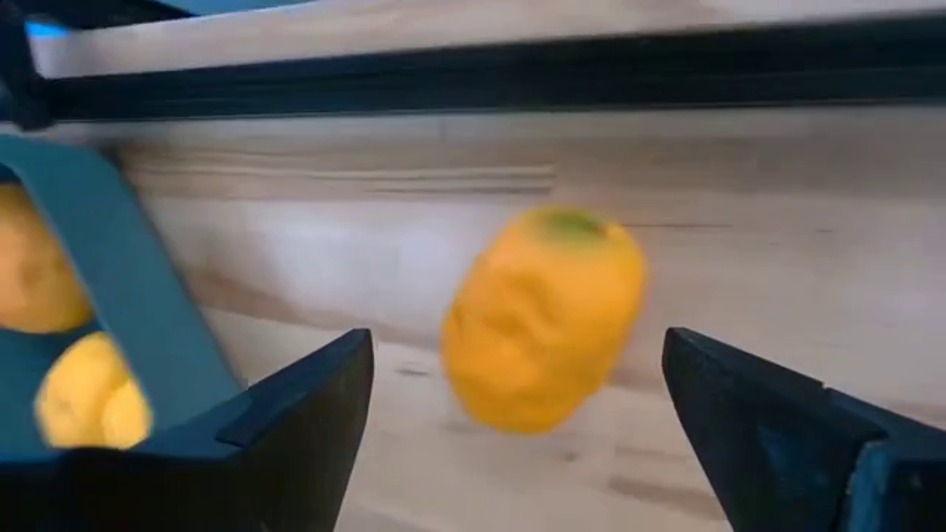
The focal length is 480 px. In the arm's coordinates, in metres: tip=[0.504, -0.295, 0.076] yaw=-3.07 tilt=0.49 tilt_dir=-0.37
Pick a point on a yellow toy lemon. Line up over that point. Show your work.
Yellow toy lemon: pixel (547, 300)
Where the gripper would land: (555, 326)
Offset right in the image ≈ -0.003 m
Offset up in the image ≈ 0.006 m
Image right, in the arm's axes = (cos(yaw), sin(yaw)) = (cos(-3.07), sin(-3.07)) = (-0.997, -0.072)
Image up, in the arm's axes = (-sin(yaw), cos(yaw)) = (0.072, -0.997)
Move = offset right × image right + offset up × image up = -0.003 × (-0.997, -0.072) + 0.006 × (0.072, -0.997) = (0.003, -0.006) m
New position = tip + move = (0.504, -0.295) + (0.003, -0.006) = (0.507, -0.301) m
Length of the move = √(0.003² + (-0.006)²) = 0.007 m
Lined up before the move (within 0.02 m)? 0.007 < 0.02, so yes
